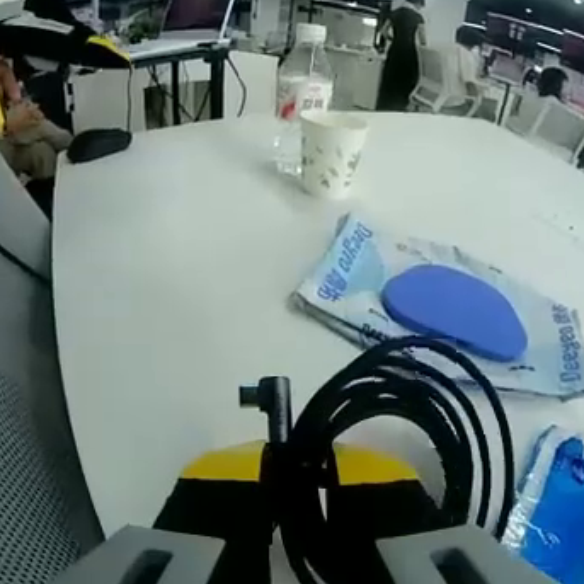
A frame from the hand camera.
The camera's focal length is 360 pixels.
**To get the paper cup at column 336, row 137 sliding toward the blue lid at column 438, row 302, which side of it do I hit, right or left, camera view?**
left

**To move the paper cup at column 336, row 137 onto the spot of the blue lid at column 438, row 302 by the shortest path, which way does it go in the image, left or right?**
right

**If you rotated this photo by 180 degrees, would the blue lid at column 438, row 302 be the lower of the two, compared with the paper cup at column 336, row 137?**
no

